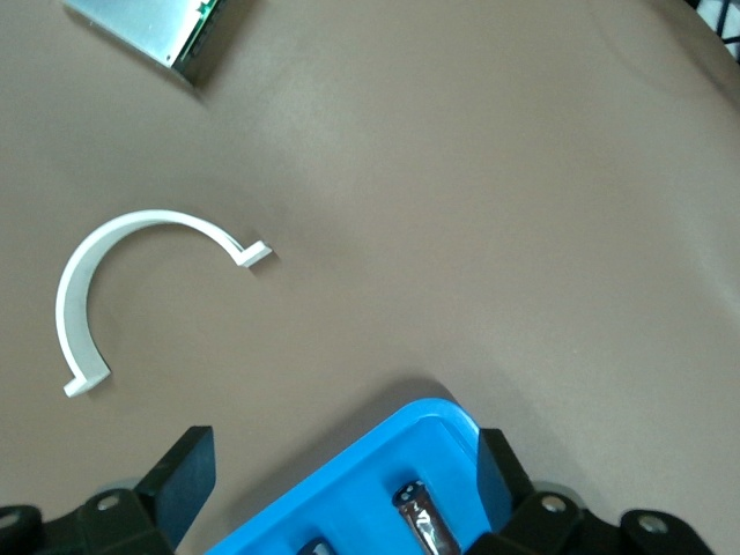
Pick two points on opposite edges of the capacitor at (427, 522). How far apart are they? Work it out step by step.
Actual size ≈ 2.4 cm
Edge pixels: (413, 530), (441, 515)
Size in pixels = √((441 − 413)² + (530 − 515)²) = 32 px
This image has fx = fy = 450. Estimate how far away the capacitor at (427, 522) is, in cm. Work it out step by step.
Depth = focal length × actual size ÷ size in pixels = 450 × 2.4 ÷ 32 = 33.8 cm
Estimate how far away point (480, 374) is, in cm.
36.3
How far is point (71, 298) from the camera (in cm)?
35.5
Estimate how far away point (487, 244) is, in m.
0.358
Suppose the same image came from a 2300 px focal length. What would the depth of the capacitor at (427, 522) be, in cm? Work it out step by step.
Depth = focal length × actual size ÷ size in pixels = 2300 × 2.4 ÷ 32 = 172.5 cm
